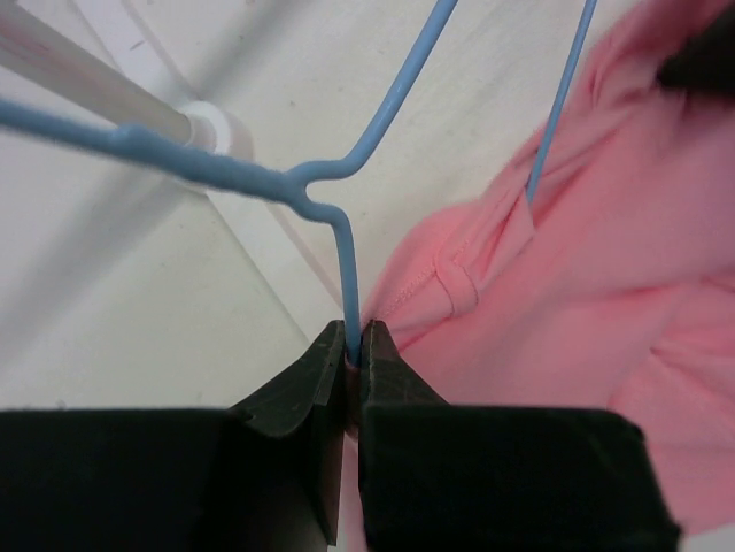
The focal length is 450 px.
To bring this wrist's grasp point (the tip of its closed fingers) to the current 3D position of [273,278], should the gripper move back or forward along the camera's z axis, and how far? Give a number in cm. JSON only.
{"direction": "forward", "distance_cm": 13.1}

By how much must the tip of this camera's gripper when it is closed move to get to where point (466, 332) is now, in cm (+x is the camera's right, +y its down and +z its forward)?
(5.5, 0.9, 8.0)

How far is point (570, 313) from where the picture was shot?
228 millimetres

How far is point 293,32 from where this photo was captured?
0.300 m

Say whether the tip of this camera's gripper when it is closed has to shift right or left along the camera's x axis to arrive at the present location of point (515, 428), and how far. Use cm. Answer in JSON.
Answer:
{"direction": "right", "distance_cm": 1.7}

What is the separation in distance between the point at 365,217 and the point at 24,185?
28.0 cm

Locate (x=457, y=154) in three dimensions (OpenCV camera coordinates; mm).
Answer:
(53, -77, 273)

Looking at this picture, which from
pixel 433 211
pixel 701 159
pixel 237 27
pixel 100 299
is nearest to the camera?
pixel 701 159

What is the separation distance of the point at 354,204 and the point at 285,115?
78mm

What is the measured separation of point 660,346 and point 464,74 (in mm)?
189

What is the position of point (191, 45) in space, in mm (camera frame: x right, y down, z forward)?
(-128, -169, 318)

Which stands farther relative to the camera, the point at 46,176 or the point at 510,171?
the point at 46,176

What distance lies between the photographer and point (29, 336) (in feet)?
1.137

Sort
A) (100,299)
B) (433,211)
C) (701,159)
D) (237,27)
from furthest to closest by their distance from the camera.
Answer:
(100,299)
(237,27)
(433,211)
(701,159)

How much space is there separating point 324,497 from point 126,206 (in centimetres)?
30.7

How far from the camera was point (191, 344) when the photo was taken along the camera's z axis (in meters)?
0.314

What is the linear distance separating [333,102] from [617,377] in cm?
23.2

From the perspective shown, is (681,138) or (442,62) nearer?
(681,138)

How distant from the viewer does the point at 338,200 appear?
0.952ft

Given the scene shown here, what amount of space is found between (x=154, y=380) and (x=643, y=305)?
31.3 cm

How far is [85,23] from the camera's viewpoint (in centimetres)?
33.4

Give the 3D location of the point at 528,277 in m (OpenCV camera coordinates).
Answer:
(0.081, -0.002, 0.229)

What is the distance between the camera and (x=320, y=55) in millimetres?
295

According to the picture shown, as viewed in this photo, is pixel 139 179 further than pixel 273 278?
Yes

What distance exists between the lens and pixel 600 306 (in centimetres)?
22.7

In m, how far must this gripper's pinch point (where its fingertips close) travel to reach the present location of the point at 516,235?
0.119

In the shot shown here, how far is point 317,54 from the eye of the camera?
0.295 meters
